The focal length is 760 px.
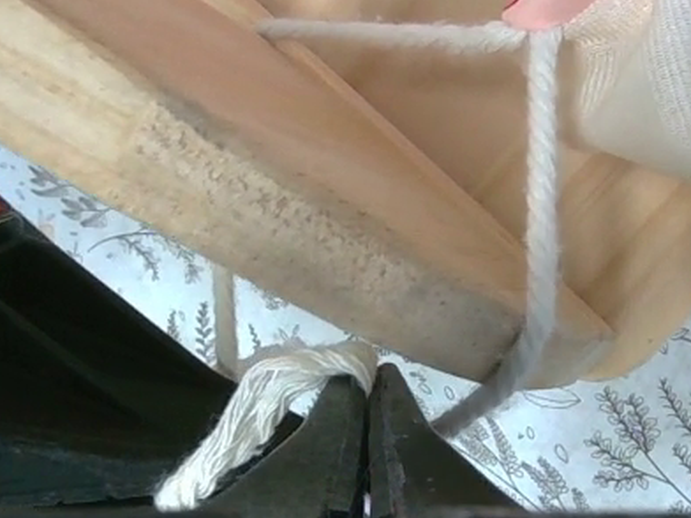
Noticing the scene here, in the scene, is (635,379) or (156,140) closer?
(156,140)

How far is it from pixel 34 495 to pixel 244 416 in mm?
38

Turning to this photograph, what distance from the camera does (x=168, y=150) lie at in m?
0.09

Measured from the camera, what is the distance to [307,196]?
9.1 cm

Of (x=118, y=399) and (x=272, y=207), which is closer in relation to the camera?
(x=272, y=207)

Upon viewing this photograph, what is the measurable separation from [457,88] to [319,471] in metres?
0.12

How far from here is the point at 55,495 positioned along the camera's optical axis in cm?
13.2

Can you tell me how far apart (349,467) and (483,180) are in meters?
0.11

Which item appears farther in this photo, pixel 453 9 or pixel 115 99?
pixel 453 9

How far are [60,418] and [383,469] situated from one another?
75 millimetres

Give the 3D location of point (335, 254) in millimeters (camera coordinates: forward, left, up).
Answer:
(95, 1, 0)

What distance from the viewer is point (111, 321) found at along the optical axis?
16.6 cm

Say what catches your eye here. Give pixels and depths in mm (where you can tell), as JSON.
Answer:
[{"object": "wooden rail", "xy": [59, 67], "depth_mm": 80}, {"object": "white string", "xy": [261, 402]}]

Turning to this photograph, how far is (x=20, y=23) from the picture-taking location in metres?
0.08

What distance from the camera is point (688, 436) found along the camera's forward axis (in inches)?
9.71

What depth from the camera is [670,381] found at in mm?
251

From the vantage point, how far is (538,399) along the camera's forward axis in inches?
10.76

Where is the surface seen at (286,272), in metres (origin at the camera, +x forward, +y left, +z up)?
(0.095, 0.007, -0.002)
